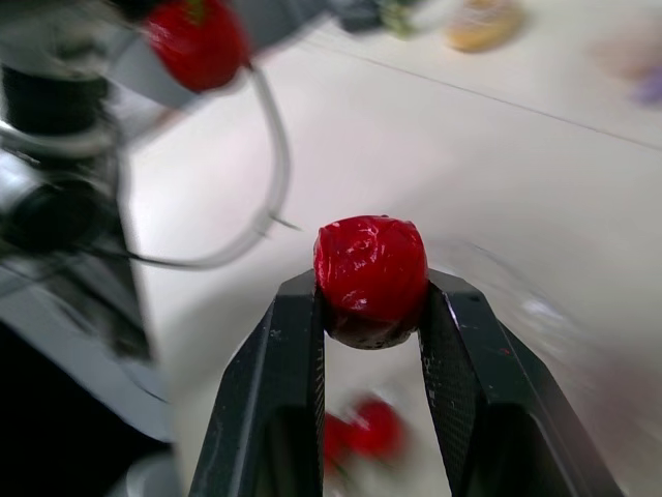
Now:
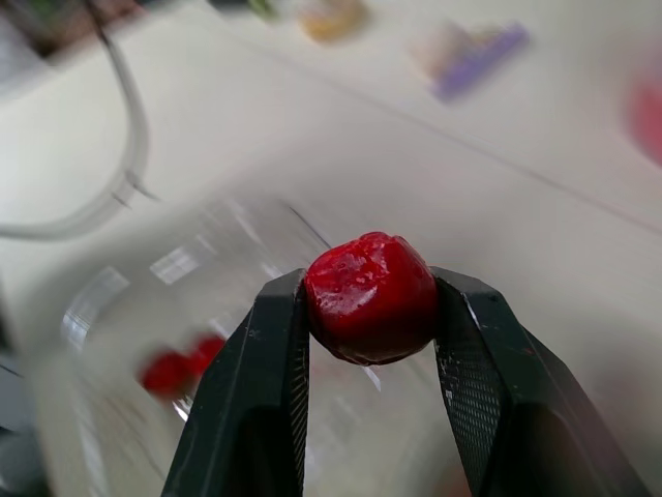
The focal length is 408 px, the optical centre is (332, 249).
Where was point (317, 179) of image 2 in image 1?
[482, 206]
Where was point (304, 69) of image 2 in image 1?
[451, 83]
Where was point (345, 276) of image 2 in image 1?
moved
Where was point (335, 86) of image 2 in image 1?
[492, 97]
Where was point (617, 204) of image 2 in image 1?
out of view
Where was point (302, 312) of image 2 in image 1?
on the gripper
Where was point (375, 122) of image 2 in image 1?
[553, 136]
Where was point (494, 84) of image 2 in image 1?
out of view
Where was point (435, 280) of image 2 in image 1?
on the gripper
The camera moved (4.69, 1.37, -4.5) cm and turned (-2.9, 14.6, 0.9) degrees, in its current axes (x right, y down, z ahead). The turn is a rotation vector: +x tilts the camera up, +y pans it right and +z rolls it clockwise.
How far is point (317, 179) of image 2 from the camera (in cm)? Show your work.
Match in image 1: (482, 206)
Lens distortion: small
Without the rotation = (482, 206) rotated by (2.9, -14.6, -0.9) degrees = (372, 187)
Shift in x = 372 − 317 = 55 px
Pixels from centre = 372 − 332 = 40 px
Depth = (focal length × move right − pixels from centre × move ahead) ÷ shift = (408 × 4.69 − 40 × (-4.5)) ÷ 55 = (1913.52 − (-180)) ÷ 55 = 2093.52 ÷ 55 = 38.1 cm
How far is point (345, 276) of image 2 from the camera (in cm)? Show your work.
Match in image 1: it moved, so can't triangulate
Depth ≈ 8.5 cm
